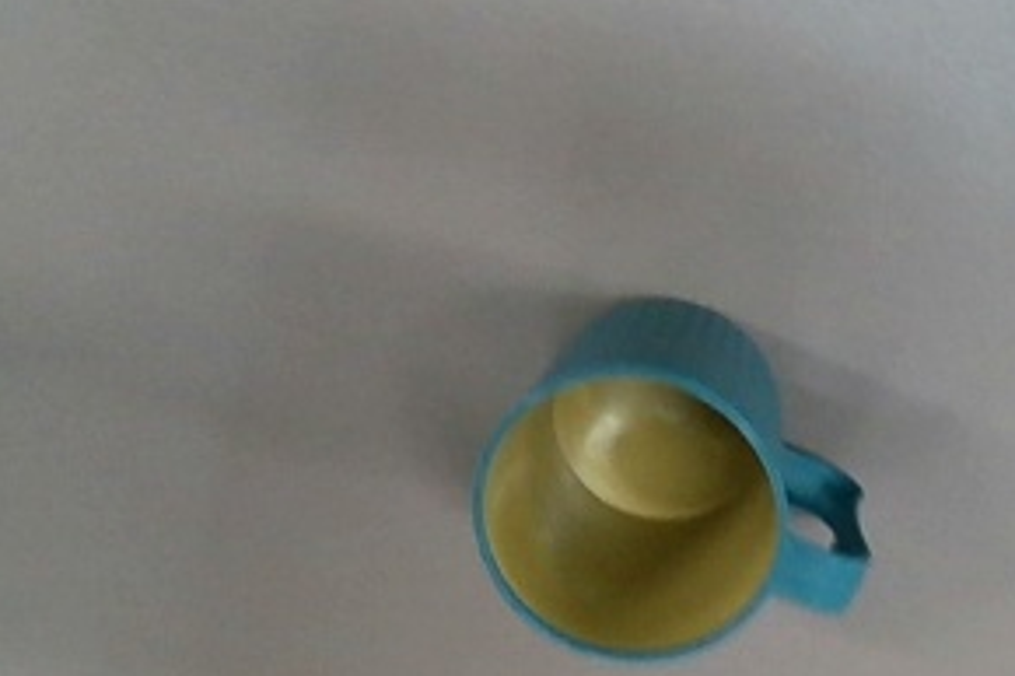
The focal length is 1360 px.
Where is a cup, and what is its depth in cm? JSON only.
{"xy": [638, 485], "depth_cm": 44.1}
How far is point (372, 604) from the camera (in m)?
0.47
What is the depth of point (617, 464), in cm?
44.0
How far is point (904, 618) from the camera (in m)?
0.45
